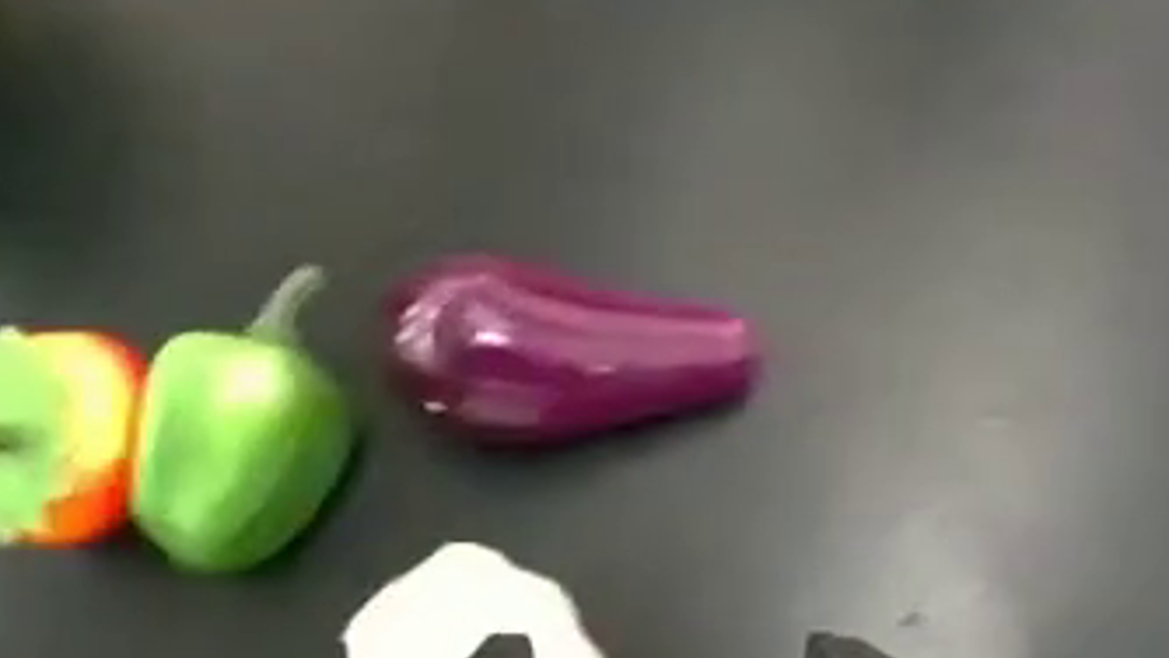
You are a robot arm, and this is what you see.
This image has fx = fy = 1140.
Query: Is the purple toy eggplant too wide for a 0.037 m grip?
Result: No.
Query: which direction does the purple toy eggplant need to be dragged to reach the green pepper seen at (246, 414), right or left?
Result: Left.
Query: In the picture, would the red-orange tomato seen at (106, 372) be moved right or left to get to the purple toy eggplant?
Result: Right.
